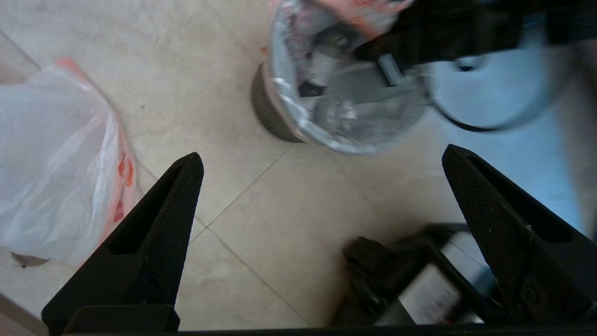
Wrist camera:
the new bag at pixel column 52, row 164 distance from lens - 446 mm.
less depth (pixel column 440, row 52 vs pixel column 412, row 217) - Pixel column 440, row 52.
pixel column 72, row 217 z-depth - 479 mm.
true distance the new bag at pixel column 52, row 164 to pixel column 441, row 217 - 866 mm.
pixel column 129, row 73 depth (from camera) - 578 mm.
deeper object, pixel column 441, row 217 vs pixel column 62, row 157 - Pixel column 441, row 217.
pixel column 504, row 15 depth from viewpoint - 311 mm.
